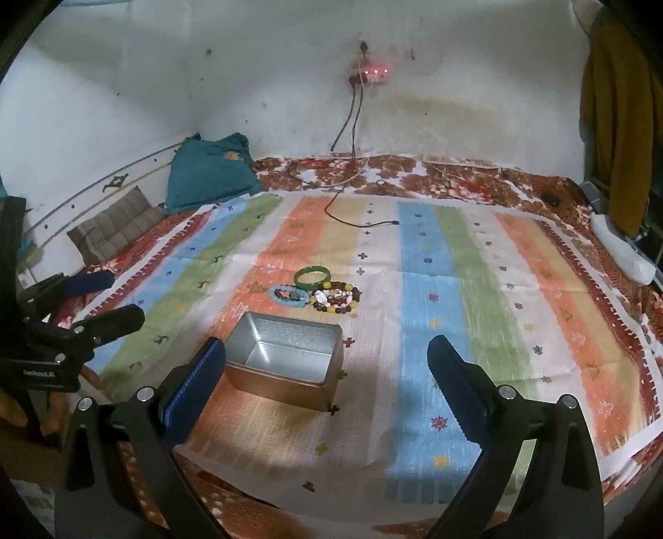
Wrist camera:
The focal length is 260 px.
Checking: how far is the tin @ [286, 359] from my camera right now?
Approx. 34.6 centimeters
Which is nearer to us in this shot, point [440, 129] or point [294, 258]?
Point [294, 258]
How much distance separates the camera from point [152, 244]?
Approx. 66.2 centimeters
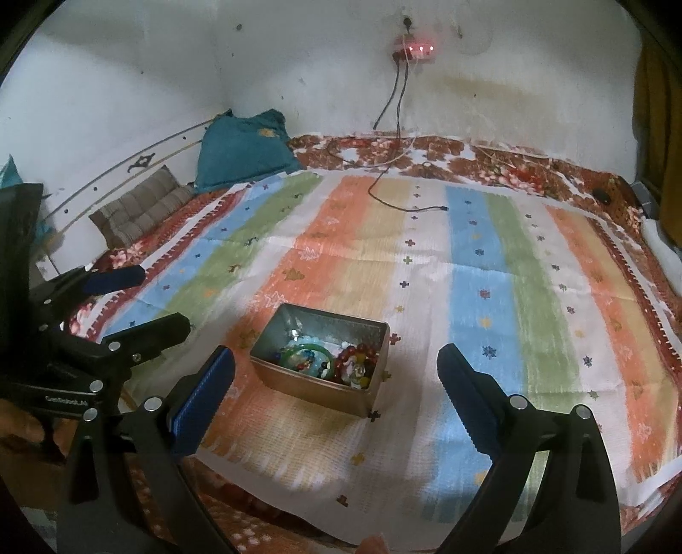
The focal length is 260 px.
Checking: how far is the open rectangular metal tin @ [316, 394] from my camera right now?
Approx. 26.3 centimeters
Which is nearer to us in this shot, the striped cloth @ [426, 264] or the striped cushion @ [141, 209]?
The striped cloth
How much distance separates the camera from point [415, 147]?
Approx. 90.3 centimeters
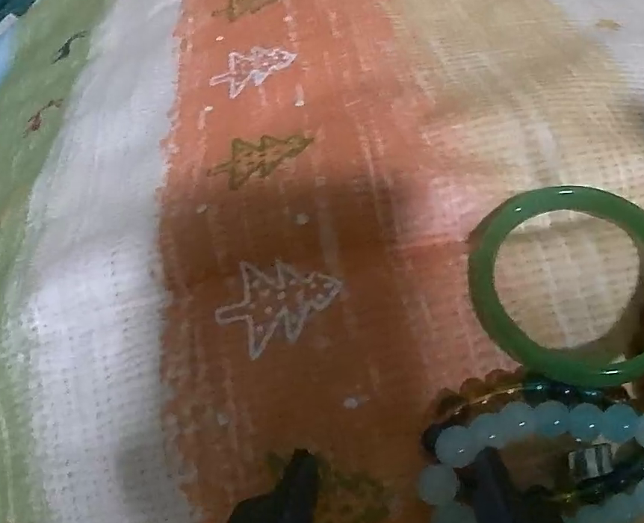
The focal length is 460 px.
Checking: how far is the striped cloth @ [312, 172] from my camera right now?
Approx. 16.8 centimeters
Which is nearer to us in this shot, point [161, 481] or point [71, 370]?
Point [161, 481]
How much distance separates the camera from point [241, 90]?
Approx. 20.3 centimeters
